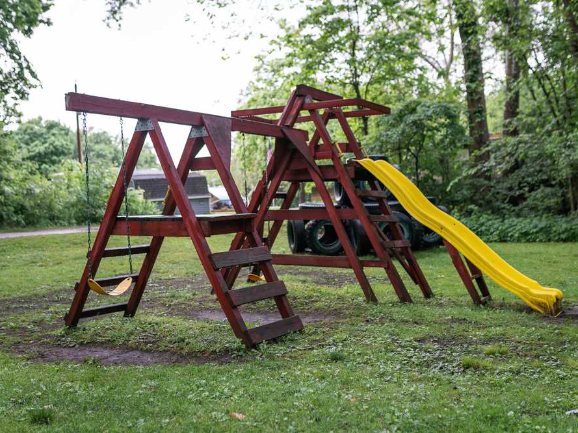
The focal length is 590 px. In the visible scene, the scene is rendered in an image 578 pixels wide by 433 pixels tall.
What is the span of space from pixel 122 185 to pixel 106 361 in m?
1.84

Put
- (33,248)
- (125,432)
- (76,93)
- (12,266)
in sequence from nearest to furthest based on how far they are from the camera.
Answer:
1. (125,432)
2. (76,93)
3. (12,266)
4. (33,248)

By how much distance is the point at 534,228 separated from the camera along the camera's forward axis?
1568 cm

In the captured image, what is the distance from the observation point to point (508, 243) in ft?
50.1

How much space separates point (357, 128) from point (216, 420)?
61.0 ft

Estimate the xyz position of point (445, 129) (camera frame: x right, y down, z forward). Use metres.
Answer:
(4.70, -2.62, 17.70)

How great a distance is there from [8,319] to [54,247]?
897 centimetres

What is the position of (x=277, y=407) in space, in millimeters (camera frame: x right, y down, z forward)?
(-72, 1239, 3822)

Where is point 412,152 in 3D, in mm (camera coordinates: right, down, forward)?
(3860, -2011, 18415)

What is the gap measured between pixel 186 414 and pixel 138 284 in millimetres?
3464

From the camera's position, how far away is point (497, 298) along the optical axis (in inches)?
311

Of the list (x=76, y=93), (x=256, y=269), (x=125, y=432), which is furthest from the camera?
(x=256, y=269)

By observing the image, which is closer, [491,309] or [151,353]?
[151,353]

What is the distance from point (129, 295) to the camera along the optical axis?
31.2 feet

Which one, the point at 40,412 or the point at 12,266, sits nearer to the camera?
the point at 40,412

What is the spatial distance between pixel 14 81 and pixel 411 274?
51.5 ft

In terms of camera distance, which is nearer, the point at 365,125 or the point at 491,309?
the point at 491,309

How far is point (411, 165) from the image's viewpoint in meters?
18.7

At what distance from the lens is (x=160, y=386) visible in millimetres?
4334

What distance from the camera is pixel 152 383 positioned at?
4.42 metres

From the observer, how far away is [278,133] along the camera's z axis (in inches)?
301

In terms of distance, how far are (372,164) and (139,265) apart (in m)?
7.36

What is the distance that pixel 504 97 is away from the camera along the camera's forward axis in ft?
61.7
